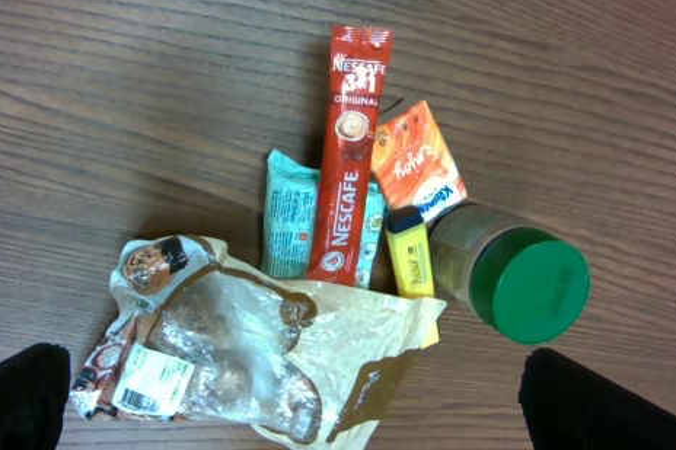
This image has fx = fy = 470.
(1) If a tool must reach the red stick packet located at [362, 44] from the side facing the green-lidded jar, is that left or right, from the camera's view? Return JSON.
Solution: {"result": "right"}
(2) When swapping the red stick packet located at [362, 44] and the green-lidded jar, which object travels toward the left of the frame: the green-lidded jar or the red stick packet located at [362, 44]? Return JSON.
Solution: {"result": "the green-lidded jar"}
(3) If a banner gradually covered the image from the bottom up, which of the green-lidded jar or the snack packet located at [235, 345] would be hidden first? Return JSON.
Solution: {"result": "the snack packet"}
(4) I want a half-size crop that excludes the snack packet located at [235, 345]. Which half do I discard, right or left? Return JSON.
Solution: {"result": "left"}
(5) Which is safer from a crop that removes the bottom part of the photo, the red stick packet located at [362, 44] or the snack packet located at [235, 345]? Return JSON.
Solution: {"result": "the red stick packet"}
